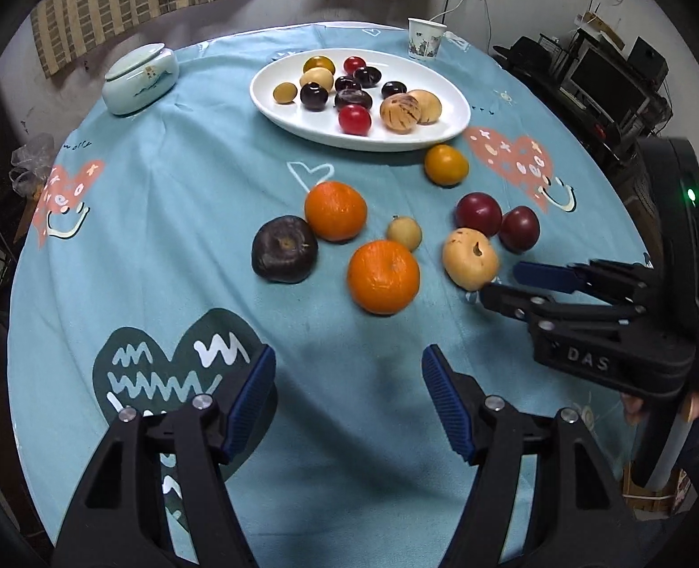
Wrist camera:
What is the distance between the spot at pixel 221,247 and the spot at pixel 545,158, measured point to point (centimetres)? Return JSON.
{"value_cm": 41.3}
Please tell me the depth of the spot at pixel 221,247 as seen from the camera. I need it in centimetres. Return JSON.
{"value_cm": 18.6}
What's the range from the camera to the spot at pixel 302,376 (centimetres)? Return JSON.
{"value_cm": 15.9}
